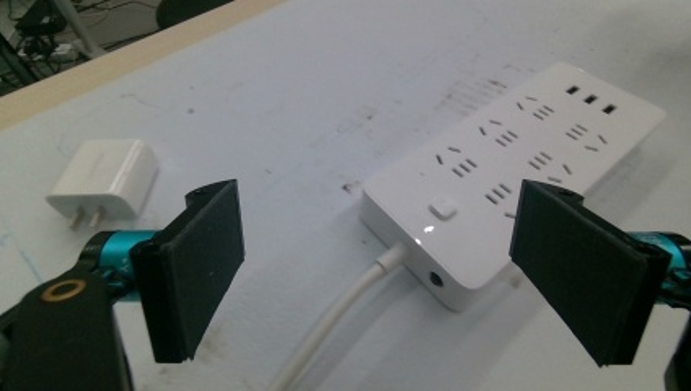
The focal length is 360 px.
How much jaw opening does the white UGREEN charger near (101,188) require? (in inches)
2.1 inches
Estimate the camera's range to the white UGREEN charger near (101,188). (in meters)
0.209 meters
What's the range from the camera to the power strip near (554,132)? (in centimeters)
23.5 centimeters
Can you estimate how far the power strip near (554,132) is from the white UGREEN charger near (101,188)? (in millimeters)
289 millimeters
